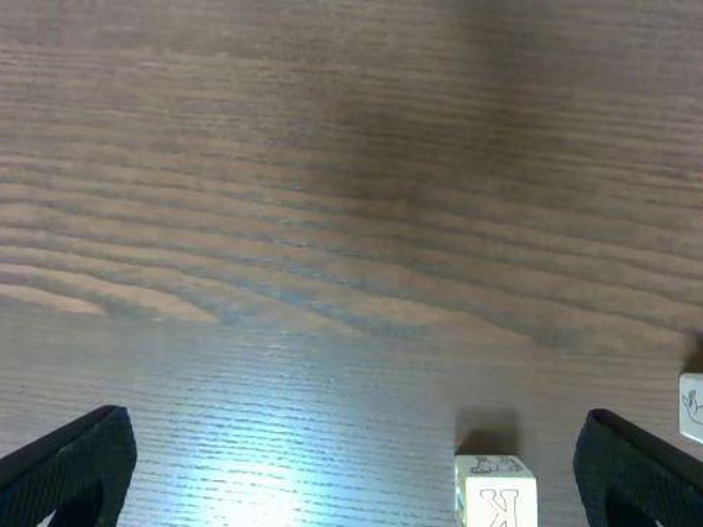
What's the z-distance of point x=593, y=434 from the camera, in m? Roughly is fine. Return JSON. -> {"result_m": 0.09}
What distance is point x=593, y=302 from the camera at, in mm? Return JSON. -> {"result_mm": 237}
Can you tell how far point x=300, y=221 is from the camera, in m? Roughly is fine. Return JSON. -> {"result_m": 0.24}
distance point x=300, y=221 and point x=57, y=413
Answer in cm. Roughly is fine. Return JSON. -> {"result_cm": 16}
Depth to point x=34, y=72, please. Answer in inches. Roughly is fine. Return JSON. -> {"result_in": 10}
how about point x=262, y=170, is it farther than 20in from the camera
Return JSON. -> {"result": false}
